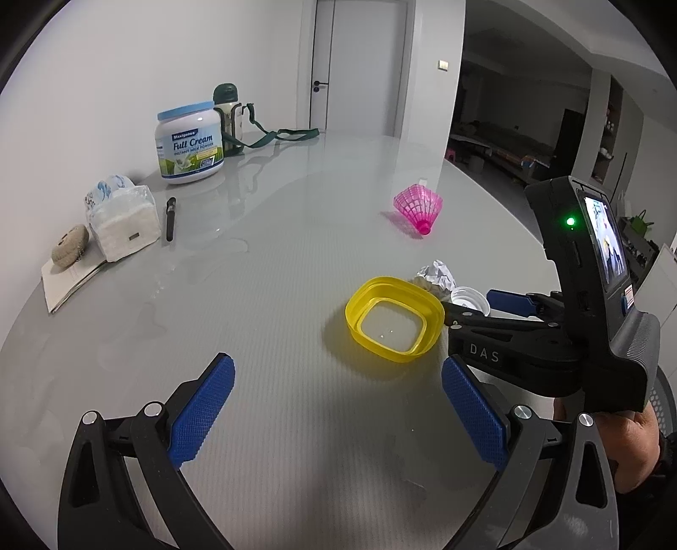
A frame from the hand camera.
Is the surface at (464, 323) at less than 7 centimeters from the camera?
Nope

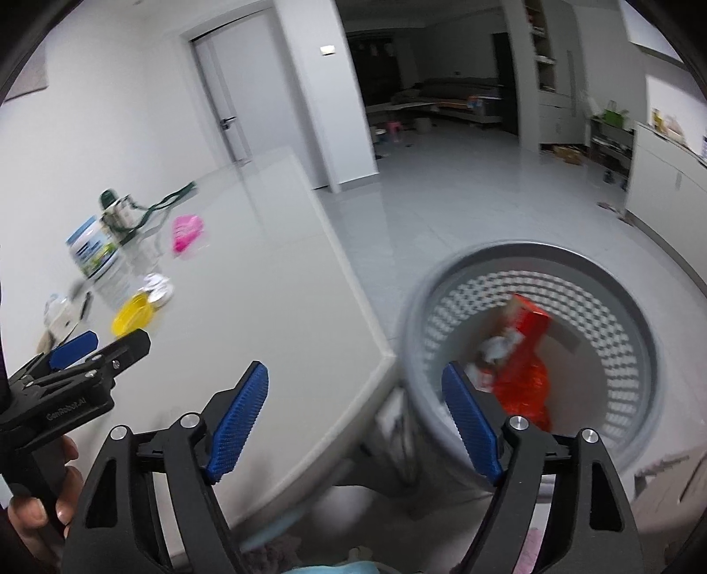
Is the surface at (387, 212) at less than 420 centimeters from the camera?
Yep

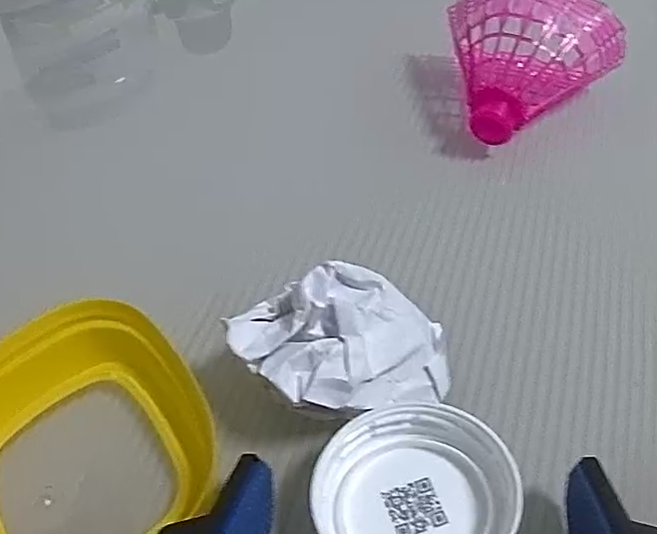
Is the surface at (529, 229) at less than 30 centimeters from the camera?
Yep

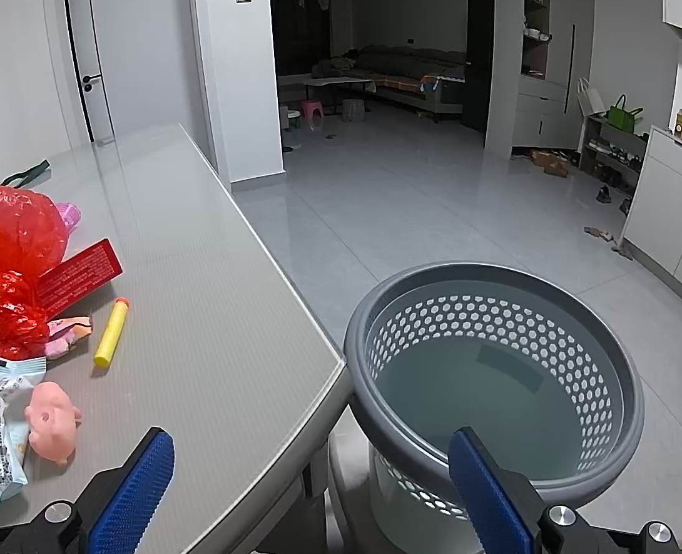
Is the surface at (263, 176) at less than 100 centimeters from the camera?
Nope

